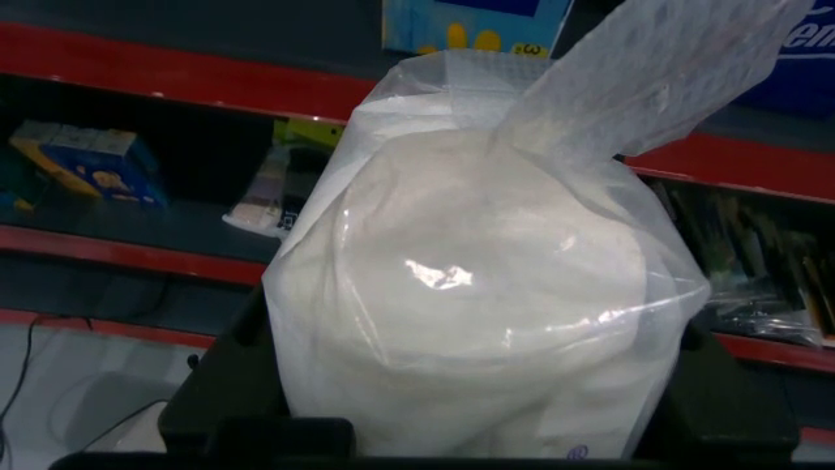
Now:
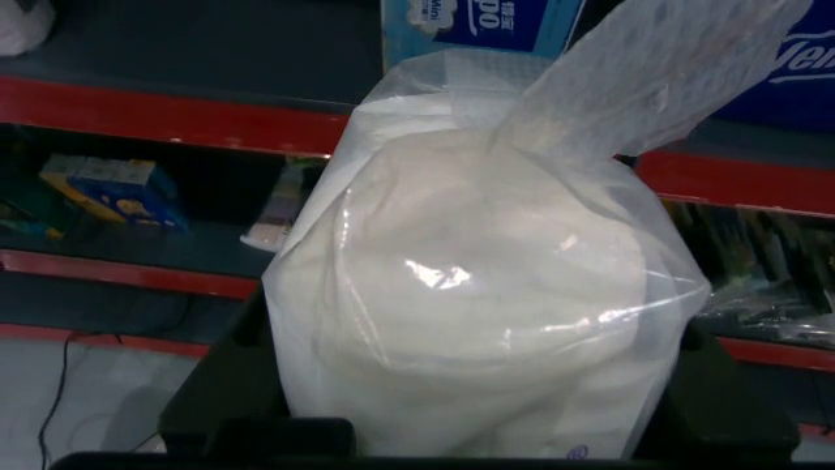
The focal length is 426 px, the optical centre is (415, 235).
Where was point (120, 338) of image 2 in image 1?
[90, 322]
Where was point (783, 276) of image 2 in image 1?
[761, 272]
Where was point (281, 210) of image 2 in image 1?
[266, 191]
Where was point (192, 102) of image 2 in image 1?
[178, 56]
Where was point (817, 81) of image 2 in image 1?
[814, 61]
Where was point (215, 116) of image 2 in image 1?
[203, 72]
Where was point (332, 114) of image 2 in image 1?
[323, 73]
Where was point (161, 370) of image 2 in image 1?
[133, 355]
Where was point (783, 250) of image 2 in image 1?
[761, 247]
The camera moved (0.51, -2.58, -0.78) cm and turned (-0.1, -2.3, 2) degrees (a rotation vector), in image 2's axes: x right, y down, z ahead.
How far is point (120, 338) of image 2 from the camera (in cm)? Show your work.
In image 1: (90, 322)
Lens distortion: small
Without the rotation = (90, 322) rotated by (0.1, 2.3, -2) degrees = (119, 329)
Parallax in y = 329 - 338 = -9 px, too small to triangulate
Depth ≈ 105.5 cm
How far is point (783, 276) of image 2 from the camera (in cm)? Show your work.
In image 1: (761, 272)
Lens distortion: small
Without the rotation = (761, 272) rotated by (0.1, 2.3, -2) degrees = (791, 260)
Parallax in y = 260 - 276 = -16 px
Pixels from centre = 260 - 235 = 25 px
Depth = (focal length · move down - pixels from centre · move ahead) / parallax = (426 · (-2.58) - 25 · (-0.78)) / (-16) = (-1099.08 - (-19.5)) / (-16) = -1079.58 / (-16) = 67.5 cm
